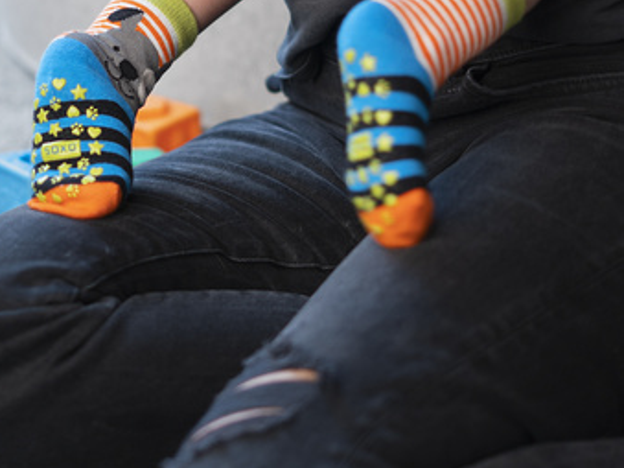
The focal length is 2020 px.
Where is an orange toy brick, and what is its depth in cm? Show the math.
Pixel: (166, 124)
Endpoints: (133, 129), (199, 118)
Apparent size = sqrt((199 - 133)**2 + (129 - 118)**2) = 67 px
Actual size ~ 4.8 cm
Distance = focal length * actual size / apparent size = 2020 * 4.8 / 67 = 144.7 cm
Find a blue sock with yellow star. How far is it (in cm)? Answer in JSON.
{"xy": [413, 74], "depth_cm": 89.4}
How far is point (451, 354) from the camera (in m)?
0.86
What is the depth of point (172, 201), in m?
1.02
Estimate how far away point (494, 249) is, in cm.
89.2
